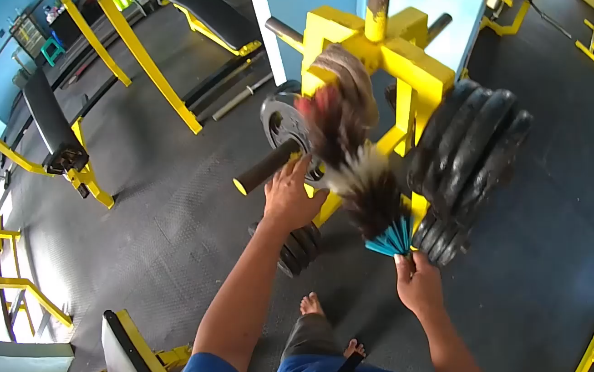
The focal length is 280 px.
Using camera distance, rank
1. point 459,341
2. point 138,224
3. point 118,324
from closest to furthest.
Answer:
point 459,341 < point 118,324 < point 138,224

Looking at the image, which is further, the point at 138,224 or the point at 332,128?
the point at 138,224

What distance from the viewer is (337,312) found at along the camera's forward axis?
118.6 centimetres

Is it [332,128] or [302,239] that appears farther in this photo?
[302,239]

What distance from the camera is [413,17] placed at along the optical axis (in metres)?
0.562

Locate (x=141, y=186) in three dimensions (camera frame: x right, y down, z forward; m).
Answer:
(-1.091, -0.017, 1.748)

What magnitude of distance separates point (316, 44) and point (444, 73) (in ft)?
1.194

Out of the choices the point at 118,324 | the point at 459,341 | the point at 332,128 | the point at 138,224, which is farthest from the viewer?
the point at 138,224

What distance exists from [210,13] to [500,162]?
7.299ft

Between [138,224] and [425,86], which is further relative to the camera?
[138,224]

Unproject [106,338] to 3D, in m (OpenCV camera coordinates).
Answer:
(-0.746, 0.526, 0.754)

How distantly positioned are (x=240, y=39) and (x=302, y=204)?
1738 mm

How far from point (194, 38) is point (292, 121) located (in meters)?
2.291

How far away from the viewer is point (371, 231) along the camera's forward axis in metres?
0.452

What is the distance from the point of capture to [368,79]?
20.95 inches

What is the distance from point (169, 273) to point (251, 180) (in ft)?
3.846

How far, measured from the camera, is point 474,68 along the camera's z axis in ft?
5.929

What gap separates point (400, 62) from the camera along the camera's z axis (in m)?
0.508

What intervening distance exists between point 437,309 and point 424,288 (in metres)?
0.043

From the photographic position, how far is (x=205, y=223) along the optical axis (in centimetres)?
150.2

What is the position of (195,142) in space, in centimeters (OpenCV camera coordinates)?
(-69.3, -29.4, 179.9)

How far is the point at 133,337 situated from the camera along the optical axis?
747 mm

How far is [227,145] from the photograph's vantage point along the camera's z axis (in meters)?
1.734
